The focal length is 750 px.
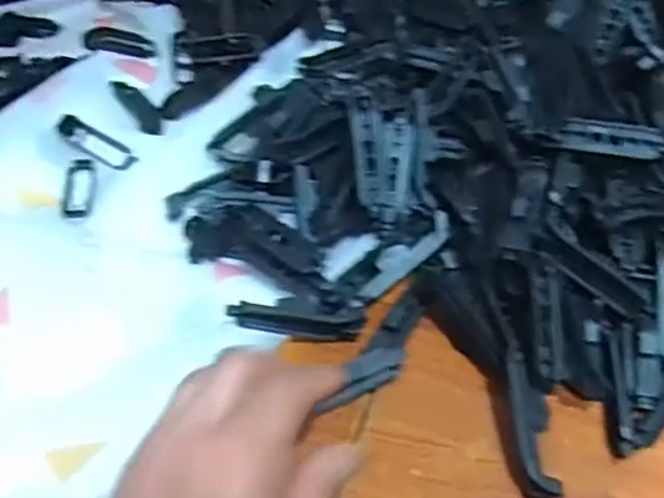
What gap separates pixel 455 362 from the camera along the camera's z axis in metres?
0.401

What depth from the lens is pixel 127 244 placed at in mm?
453

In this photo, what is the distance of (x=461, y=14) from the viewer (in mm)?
508

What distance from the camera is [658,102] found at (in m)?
0.449

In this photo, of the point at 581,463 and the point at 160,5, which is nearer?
the point at 581,463

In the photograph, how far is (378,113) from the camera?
0.438 meters

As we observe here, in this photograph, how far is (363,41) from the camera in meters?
0.565

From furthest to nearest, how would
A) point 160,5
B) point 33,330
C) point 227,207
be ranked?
point 160,5 > point 227,207 > point 33,330

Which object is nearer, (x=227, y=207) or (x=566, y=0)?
(x=227, y=207)

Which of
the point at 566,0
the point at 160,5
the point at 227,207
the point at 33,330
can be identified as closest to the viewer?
the point at 33,330

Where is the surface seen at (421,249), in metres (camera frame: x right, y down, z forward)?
(0.052, 0.000, 0.431)

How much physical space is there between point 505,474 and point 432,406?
48 mm

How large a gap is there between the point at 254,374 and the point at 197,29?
1.195ft

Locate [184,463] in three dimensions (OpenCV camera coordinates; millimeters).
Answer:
(-52, 77, 268)

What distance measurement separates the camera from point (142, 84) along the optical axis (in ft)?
1.795

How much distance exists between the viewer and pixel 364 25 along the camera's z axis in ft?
1.886

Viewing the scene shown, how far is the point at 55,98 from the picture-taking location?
519 millimetres

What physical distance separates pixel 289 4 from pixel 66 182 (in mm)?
228

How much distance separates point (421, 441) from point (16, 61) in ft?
1.393

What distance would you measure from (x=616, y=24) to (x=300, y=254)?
277 mm

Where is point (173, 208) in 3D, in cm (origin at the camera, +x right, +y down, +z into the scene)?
(-9.8, -2.5, 46.7)

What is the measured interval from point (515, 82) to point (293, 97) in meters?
0.139

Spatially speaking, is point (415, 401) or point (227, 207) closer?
point (415, 401)
